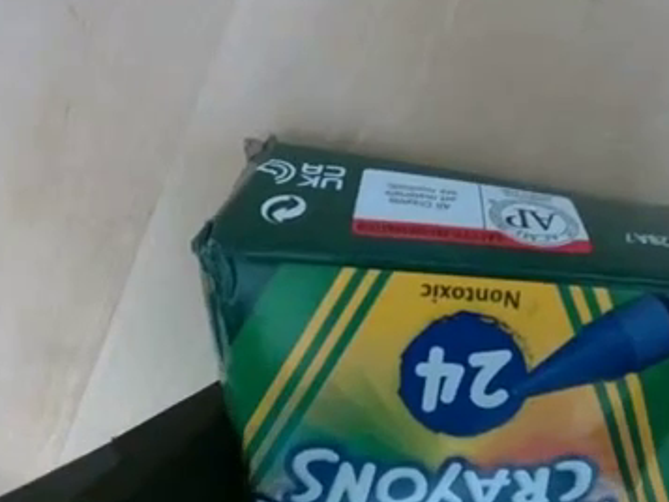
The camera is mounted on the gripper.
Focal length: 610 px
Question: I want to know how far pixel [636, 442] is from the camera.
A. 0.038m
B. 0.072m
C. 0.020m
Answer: B.

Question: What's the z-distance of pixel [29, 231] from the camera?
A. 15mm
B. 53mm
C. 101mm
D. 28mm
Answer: C.

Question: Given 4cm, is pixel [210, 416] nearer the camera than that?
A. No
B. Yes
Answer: A.

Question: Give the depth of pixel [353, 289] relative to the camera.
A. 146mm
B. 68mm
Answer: B.

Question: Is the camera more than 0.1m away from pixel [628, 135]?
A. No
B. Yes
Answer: A.

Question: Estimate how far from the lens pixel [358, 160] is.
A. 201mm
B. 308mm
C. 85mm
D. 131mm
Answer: C.

